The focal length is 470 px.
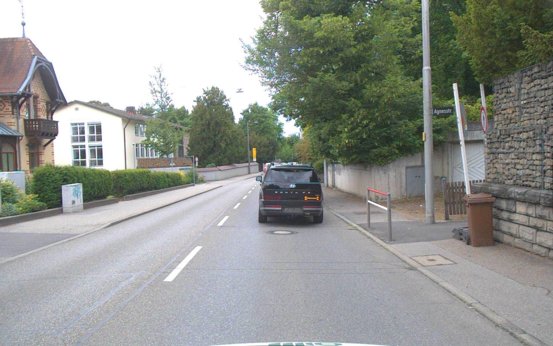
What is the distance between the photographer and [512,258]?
7385 mm

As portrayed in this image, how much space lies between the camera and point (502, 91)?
9210 millimetres

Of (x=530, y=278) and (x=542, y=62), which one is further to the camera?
(x=542, y=62)

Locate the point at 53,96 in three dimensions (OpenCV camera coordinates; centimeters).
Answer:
(-1793, -551, 3664)

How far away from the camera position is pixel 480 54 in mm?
9173

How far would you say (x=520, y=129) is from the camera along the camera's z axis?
8.32m

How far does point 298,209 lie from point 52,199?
35.9 feet

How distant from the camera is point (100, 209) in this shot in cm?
2098

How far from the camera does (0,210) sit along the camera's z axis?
15122mm

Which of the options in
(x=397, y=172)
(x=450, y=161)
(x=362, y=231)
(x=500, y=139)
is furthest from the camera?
(x=450, y=161)

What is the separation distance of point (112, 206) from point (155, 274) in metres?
17.5

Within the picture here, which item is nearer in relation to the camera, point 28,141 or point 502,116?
point 502,116

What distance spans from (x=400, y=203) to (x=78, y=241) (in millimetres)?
11693

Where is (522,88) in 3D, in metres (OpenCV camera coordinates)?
(4.41, -1.42, 8.52)

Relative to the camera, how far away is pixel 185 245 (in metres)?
9.70

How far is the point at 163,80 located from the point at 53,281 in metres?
59.5

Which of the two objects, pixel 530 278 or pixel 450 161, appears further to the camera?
pixel 450 161

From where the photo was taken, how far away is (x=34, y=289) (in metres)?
6.58

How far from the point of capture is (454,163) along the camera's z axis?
20.4 metres

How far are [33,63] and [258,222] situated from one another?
85.8 ft

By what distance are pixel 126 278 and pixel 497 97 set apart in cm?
770

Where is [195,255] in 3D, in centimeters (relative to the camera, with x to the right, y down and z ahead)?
(-157, 149, 852)

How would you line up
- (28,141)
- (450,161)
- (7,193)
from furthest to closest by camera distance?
(28,141), (450,161), (7,193)
